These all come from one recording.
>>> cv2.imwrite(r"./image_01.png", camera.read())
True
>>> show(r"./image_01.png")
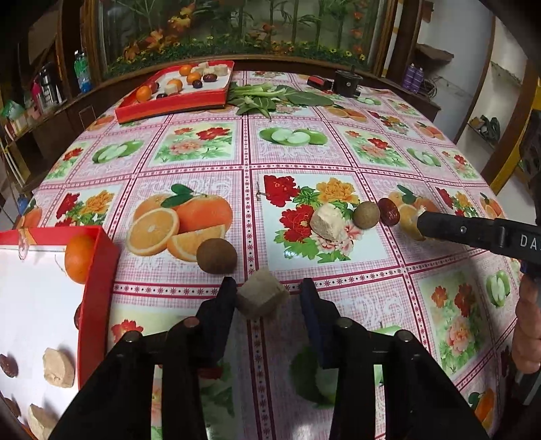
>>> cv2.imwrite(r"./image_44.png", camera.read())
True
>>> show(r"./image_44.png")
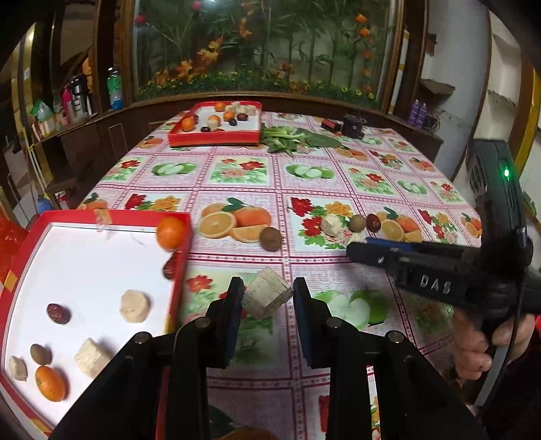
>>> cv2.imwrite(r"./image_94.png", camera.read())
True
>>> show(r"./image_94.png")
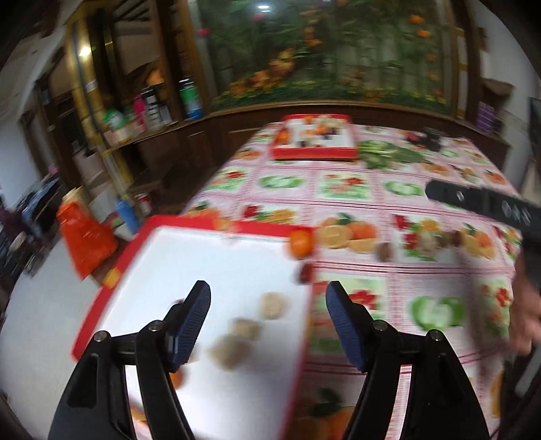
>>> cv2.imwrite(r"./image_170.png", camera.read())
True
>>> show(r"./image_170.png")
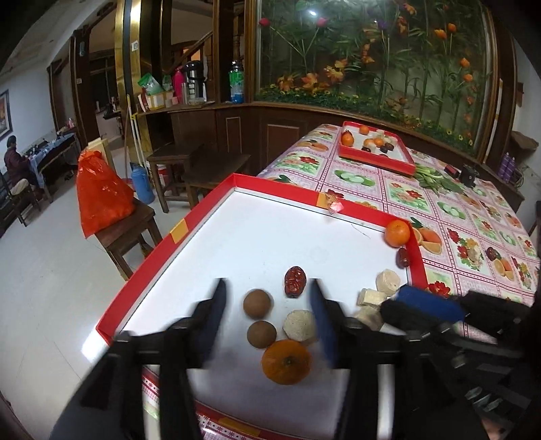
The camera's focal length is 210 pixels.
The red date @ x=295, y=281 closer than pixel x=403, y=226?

Yep

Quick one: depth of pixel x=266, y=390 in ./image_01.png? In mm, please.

About 91 millimetres.

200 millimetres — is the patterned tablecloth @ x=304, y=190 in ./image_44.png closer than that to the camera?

Nope

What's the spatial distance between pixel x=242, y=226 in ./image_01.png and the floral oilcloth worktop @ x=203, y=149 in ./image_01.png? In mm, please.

Estimated: 117 millimetres.

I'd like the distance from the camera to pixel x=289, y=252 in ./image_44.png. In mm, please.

It's roughly 225 millimetres from the lens.

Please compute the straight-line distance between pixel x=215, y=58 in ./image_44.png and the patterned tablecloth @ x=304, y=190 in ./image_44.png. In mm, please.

Somewhere around 1207 millimetres.

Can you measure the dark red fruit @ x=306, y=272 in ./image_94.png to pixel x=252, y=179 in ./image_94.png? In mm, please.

I get 257 millimetres.

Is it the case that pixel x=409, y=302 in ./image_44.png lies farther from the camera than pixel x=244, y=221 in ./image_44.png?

Nope

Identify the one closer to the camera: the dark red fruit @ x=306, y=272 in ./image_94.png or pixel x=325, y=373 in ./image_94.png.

Pixel x=325, y=373 in ./image_94.png sits closer.

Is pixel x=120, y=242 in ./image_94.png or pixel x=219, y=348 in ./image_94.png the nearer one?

Pixel x=219, y=348 in ./image_94.png sits closer.

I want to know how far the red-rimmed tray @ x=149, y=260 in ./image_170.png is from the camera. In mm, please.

The red-rimmed tray @ x=149, y=260 in ./image_170.png sits about 172 millimetres away.

